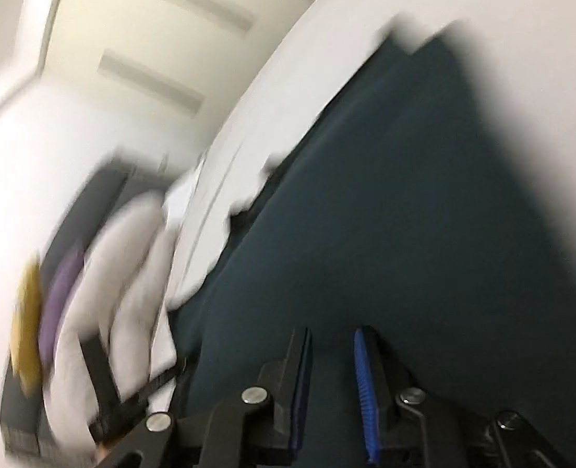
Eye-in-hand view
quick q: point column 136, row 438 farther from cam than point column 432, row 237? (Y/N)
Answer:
N
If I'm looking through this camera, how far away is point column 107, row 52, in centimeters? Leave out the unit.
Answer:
211.6
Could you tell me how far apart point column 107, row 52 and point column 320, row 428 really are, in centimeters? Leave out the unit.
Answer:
304.7
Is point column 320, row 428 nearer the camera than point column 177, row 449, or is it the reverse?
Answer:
point column 177, row 449
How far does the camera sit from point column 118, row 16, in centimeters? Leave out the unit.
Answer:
188.9
